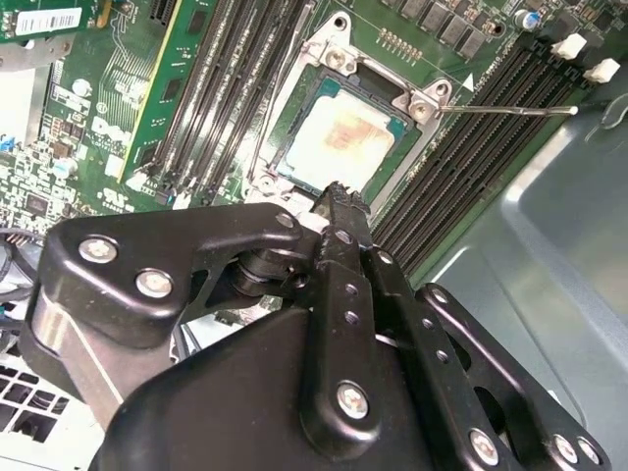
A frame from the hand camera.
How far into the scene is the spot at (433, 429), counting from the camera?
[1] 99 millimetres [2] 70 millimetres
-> 2
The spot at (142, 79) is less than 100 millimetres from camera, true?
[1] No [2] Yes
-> 1
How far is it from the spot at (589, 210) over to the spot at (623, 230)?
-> 19 millimetres
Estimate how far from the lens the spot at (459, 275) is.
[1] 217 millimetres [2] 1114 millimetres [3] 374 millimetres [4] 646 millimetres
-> 1
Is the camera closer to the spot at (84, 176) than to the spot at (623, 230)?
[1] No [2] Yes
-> 1
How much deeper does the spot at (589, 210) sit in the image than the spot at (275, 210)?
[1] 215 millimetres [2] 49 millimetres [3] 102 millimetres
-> 2
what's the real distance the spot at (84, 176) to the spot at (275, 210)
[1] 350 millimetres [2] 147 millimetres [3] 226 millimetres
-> 2
